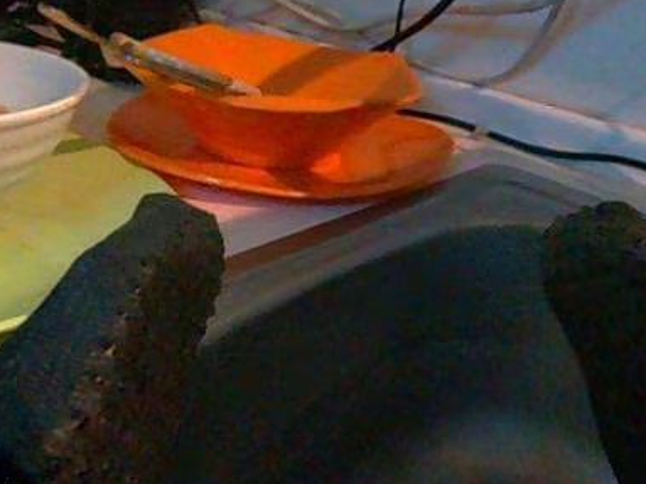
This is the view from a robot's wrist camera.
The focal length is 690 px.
Operator: Quick one: depth of pixel (515,36)?
Robot: 49.0 centimetres.
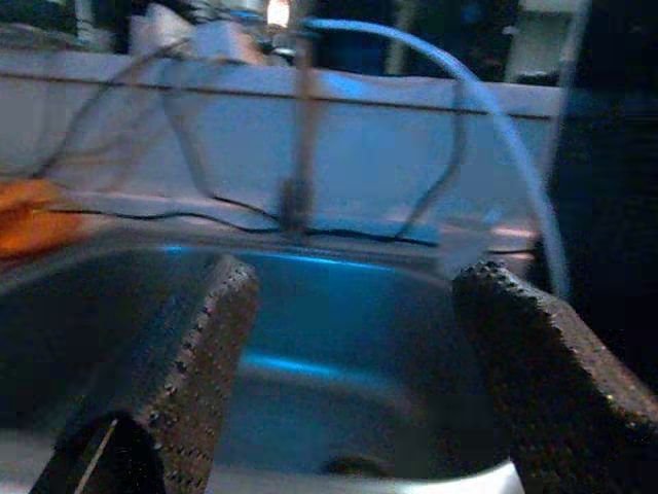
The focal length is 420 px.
Operator: Quick one: depth of pixel (36,251)?
Robot: 46.3 centimetres.
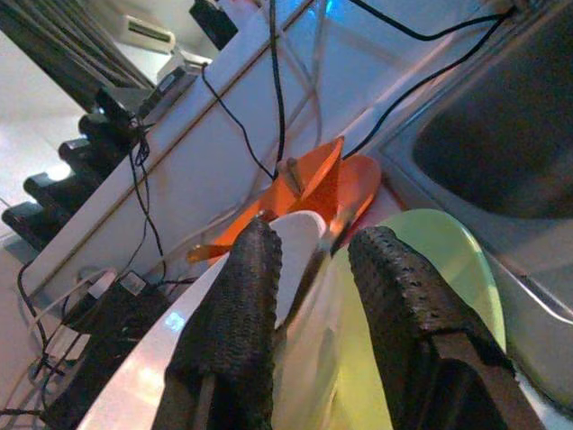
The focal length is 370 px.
Operator: Quick one: depth of pixel (355,73)?
Robot: 50.0 centimetres.
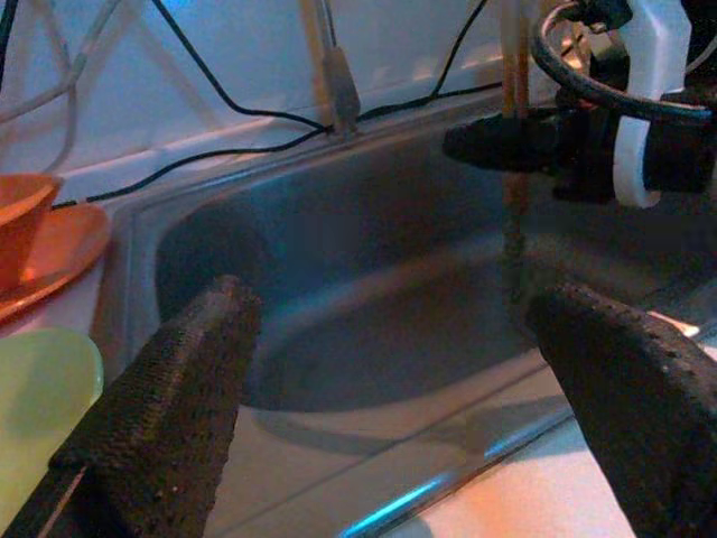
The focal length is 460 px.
Operator: Quick one: depth of pixel (83,36)?
Robot: 40.8 centimetres.
